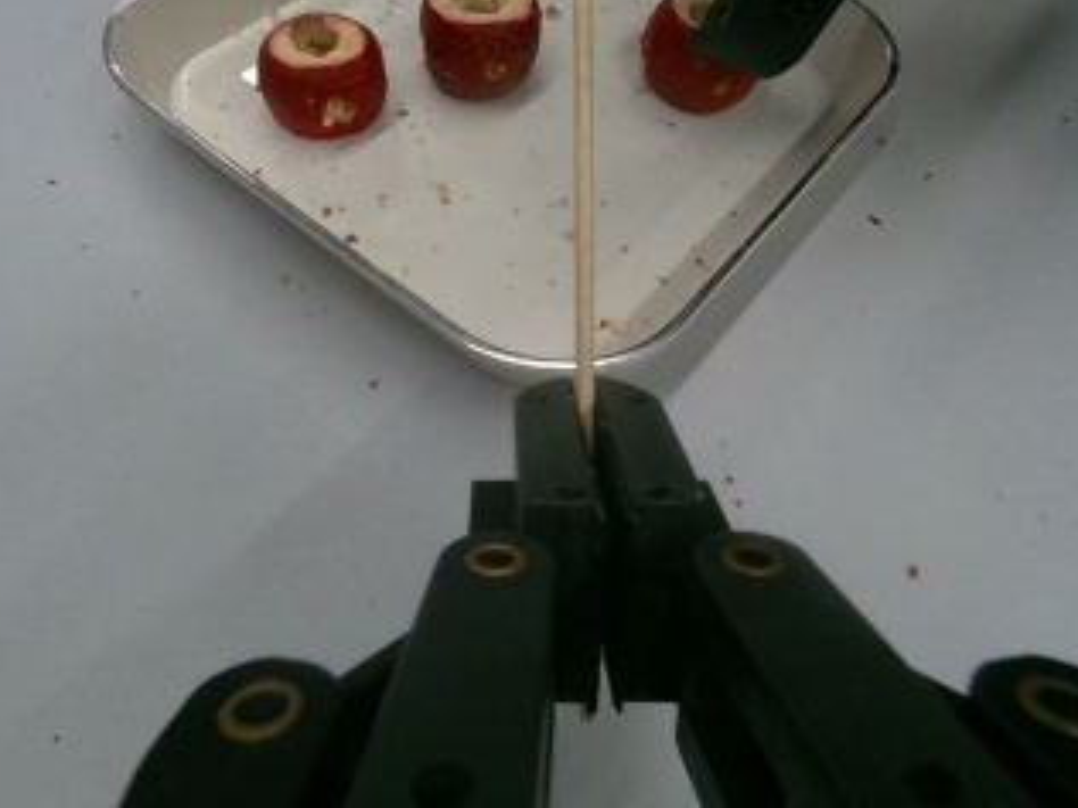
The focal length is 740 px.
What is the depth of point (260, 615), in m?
0.124
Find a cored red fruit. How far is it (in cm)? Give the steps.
Position in the image: (322, 56)
Opposite edges: (260, 88), (384, 63)
Size in pixels = √((384 - 260)² + (88 - 63)²) = 126 px
Physical size ≈ 2.8 cm
Distance = focal length × physical size / size in pixels = 740 × 2.8 / 126 = 16.4 cm
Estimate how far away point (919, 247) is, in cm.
17.6
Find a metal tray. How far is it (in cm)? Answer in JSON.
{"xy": [431, 199], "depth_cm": 16.8}
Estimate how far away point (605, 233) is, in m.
0.167
